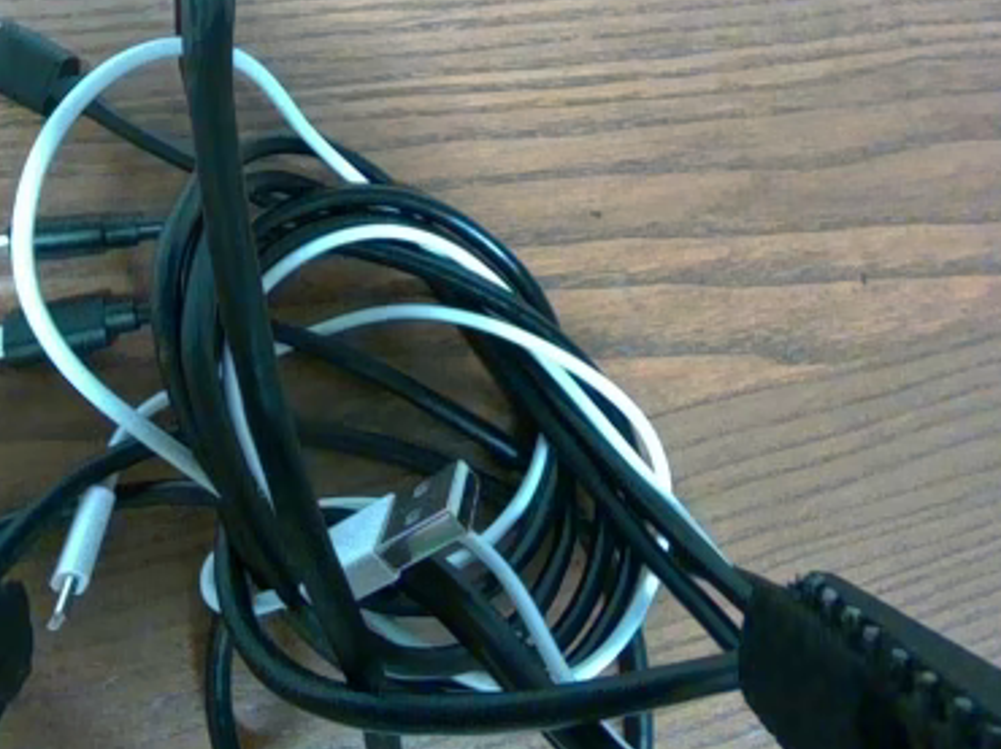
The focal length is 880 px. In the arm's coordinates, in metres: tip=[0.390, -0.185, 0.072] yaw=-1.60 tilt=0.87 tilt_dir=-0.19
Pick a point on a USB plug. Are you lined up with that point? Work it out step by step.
USB plug: at (9, 58)
Going straight down, the gripper lands at: (369, 630)
Offset right in the image ≈ -0.071 m
Offset up in the image ≈ 0.116 m
Image right, in the arm's axes = (cos(yaw), sin(yaw)) = (cos(-1.60), sin(-1.60)) = (-0.029, -1.000)
Image up, in the arm's axes = (-sin(yaw), cos(yaw)) = (1.000, -0.029)
Move = offset right × image right + offset up × image up = -0.071 × (-0.029, -1.000) + 0.116 × (1.000, -0.029) = (0.118, 0.068) m
Goal = tip + move = (0.390, -0.185) + (0.118, 0.068) = (0.508, -0.117) m
Distance to move = √(0.118² + 0.068²) = 0.136 m
Lined up (within 0.02 m)? 0.136 ≥ 0.02, so no
